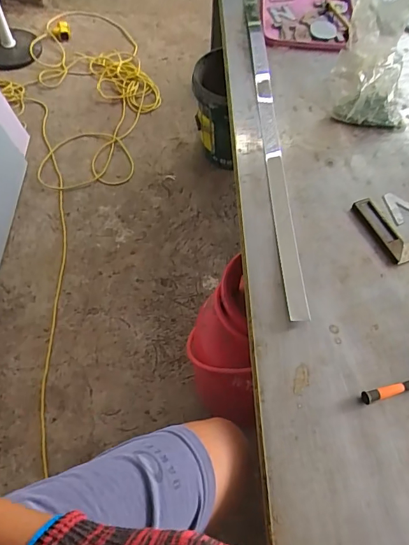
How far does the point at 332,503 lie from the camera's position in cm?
42.6

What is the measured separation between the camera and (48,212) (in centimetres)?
159.1

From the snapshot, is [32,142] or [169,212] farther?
[32,142]

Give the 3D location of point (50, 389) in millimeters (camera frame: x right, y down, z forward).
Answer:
(-444, 341, 1238)

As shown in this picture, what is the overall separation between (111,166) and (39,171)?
268mm

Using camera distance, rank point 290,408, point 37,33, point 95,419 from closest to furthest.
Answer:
point 290,408
point 95,419
point 37,33

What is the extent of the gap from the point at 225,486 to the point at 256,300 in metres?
0.23

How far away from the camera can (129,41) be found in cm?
222.5

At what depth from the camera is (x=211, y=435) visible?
1.579ft

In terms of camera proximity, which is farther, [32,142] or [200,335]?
[32,142]

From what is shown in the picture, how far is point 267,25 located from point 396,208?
52.9 cm

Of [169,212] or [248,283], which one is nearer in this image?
[248,283]

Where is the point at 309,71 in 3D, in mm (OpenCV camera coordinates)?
(198, -373, 835)

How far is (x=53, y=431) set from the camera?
117.2cm

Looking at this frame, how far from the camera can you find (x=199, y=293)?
4.667 feet

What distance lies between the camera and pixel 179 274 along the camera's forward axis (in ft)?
4.80

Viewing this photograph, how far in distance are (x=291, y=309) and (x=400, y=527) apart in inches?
10.29

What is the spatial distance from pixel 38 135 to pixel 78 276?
711 mm

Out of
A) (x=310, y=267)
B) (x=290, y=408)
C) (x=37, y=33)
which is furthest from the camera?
(x=37, y=33)

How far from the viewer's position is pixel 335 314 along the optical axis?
1.766 ft

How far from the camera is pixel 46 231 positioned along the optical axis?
156.4 cm

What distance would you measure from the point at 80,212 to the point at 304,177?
1124 millimetres

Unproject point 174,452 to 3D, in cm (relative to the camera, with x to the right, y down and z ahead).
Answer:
(-3.2, 19.3, 44.9)
